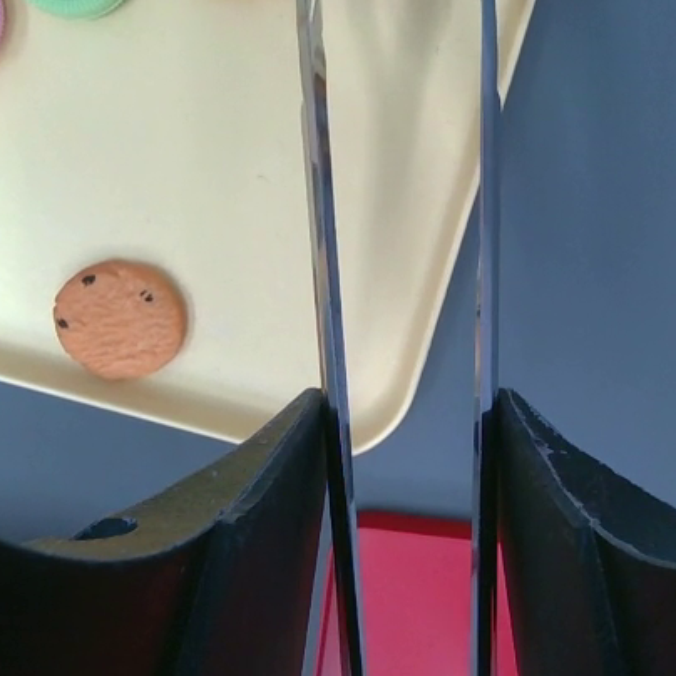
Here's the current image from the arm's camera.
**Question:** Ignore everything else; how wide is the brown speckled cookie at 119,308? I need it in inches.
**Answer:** About 1.8 inches

